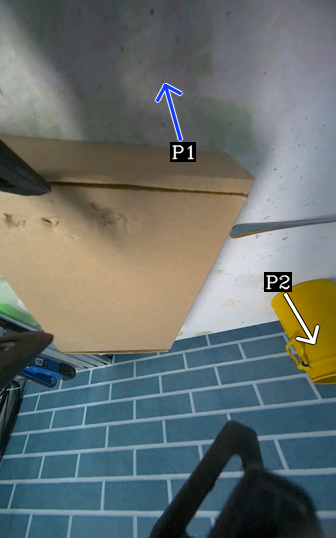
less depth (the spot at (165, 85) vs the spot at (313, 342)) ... The spot at (165, 85).
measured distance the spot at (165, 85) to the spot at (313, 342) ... 31.5 cm.
